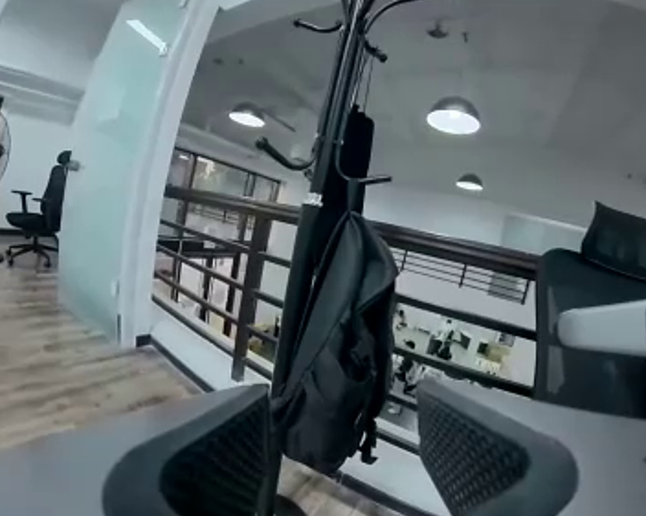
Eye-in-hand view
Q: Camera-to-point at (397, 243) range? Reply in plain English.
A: It's roughly 87.5 centimetres from the lens.
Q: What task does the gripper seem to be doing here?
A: It seems to be hanging a black bag on a coat rack or taking it off.
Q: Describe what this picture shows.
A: A gripper faces a black coat rack with a dark bag hanging on it, beside a railing in an office that overlooks a lower floor.
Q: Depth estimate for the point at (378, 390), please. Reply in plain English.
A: 41.1 centimetres from the camera.
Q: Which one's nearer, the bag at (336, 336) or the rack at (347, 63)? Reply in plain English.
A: The closer one is the bag.
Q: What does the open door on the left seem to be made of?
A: Frosted glass
